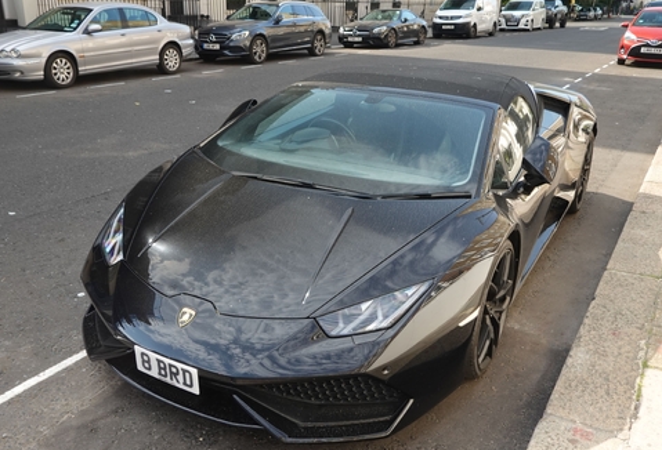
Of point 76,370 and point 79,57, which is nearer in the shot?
point 76,370

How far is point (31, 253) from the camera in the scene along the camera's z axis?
441 centimetres

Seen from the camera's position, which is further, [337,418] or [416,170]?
[416,170]

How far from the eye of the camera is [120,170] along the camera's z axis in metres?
6.44

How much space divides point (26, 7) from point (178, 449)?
718 inches

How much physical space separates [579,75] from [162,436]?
53.0ft

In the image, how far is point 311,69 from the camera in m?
15.5

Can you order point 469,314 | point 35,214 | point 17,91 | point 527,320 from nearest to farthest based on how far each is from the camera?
point 469,314, point 527,320, point 35,214, point 17,91

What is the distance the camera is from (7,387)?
2934 mm

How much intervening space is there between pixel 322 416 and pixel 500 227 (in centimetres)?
133

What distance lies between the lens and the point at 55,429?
2676 mm

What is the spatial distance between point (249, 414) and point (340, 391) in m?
0.35

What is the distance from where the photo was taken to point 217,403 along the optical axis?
241cm

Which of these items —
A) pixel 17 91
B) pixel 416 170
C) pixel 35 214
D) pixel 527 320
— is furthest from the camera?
pixel 17 91

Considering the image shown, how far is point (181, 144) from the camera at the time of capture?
765 cm

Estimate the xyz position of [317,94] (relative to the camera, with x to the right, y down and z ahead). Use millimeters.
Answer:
(-85, -804, 3945)

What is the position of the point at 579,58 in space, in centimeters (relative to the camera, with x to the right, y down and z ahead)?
(816, -546, 2101)

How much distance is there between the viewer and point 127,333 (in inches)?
99.0

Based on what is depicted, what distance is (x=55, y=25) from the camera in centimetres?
1226

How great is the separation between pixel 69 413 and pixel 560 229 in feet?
13.7

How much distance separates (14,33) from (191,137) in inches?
231

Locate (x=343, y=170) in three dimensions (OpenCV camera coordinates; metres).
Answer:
(0.06, -0.28, 3.31)

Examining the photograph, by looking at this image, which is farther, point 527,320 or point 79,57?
point 79,57
